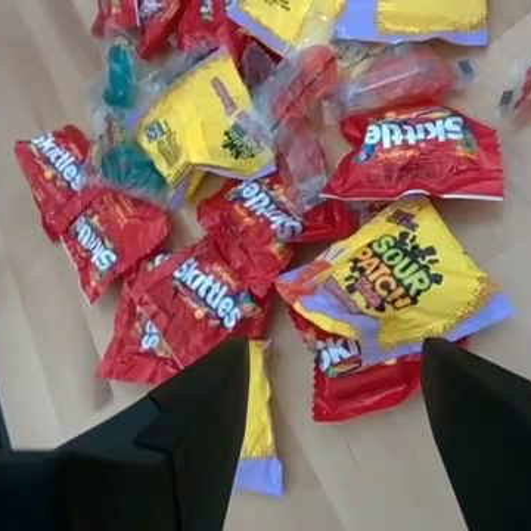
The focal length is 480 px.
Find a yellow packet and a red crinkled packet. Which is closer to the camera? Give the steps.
Yellow packet: pixel (193, 134), depth ≈ 27.2 cm
Red crinkled packet: pixel (427, 152), depth ≈ 22.2 cm
Compare the depths: 22.2 < 27.2
Answer: red crinkled packet
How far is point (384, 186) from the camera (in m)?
0.224
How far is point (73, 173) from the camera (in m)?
0.318
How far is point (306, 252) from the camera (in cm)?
25.2
